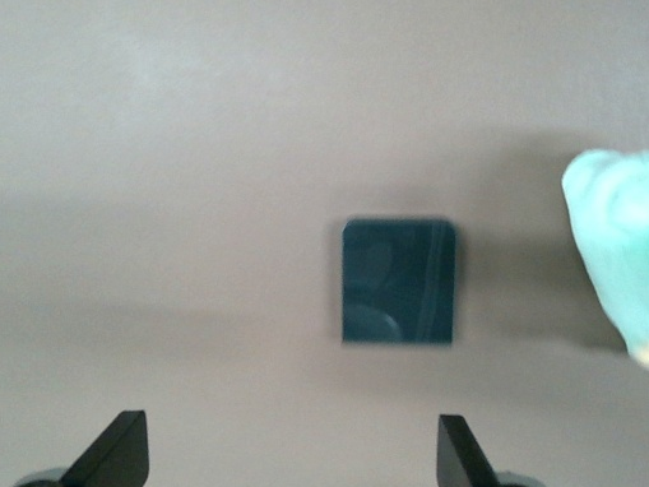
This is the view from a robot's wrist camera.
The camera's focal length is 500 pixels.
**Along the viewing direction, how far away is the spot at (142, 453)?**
14.9 cm

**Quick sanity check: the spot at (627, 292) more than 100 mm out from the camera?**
yes

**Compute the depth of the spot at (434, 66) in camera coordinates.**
30.0 cm

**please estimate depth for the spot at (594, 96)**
29.4 cm

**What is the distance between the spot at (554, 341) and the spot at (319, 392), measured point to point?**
16.2 cm

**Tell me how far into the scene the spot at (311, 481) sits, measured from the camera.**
35.7 cm

